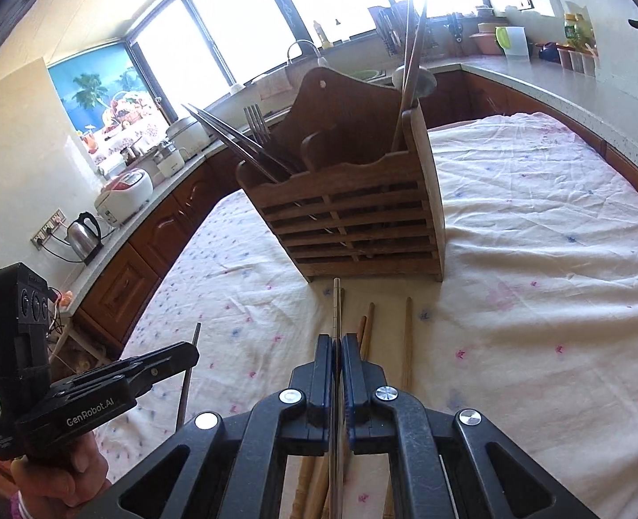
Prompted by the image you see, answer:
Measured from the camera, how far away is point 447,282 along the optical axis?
20.4 centimetres

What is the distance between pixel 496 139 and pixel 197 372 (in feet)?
1.70

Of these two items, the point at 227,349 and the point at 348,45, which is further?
the point at 348,45

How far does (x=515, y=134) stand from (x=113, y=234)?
5.147ft

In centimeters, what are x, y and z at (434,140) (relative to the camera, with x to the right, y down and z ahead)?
(19.0, -20.1, 39.7)

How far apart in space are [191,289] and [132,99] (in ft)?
7.60

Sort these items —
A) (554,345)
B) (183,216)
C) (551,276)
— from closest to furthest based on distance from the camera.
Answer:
1. (554,345)
2. (551,276)
3. (183,216)

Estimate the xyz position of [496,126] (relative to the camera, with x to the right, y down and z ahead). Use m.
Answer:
(0.301, -0.234, 0.353)

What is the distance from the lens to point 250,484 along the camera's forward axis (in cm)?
4.3

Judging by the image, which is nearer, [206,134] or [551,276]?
[551,276]

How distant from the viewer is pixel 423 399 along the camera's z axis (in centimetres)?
14.8

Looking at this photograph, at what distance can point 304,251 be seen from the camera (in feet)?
0.81

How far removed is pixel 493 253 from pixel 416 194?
0.10 m

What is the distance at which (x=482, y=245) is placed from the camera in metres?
0.21

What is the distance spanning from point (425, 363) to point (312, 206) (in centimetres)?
14.0

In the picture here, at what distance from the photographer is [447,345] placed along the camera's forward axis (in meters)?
0.17

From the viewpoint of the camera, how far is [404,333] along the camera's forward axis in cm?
18.9

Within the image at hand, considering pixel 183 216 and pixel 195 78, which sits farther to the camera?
pixel 195 78

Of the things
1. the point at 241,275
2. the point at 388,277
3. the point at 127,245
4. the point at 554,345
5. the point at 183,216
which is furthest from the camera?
the point at 183,216

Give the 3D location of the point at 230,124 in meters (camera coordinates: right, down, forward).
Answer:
(-0.686, -1.038, 1.842)

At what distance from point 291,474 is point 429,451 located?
0.461ft

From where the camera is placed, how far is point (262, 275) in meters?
0.32

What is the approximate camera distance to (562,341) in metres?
0.12
